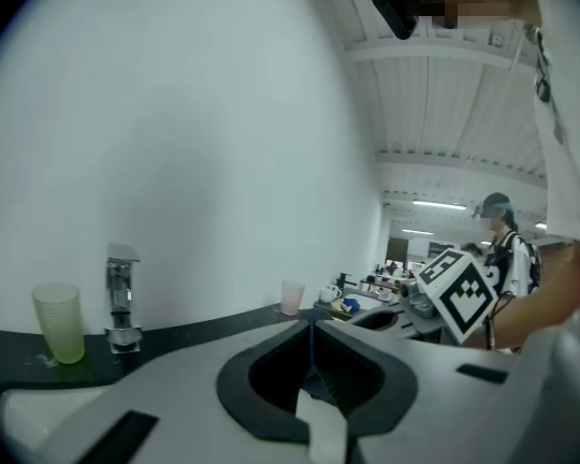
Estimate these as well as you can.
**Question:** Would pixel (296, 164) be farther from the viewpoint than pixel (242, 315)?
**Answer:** Yes.

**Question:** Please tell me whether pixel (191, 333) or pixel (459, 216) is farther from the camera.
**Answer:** Pixel (459, 216).

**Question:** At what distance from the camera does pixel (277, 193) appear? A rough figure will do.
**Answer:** About 57 centimeters.

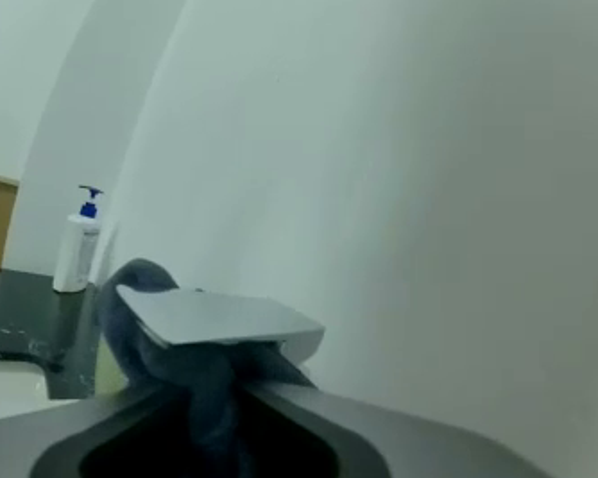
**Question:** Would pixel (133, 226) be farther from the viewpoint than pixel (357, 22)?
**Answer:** Yes.

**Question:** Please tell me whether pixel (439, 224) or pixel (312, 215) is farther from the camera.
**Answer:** Pixel (312, 215).

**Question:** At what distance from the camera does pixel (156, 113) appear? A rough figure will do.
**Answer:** About 45 centimeters.

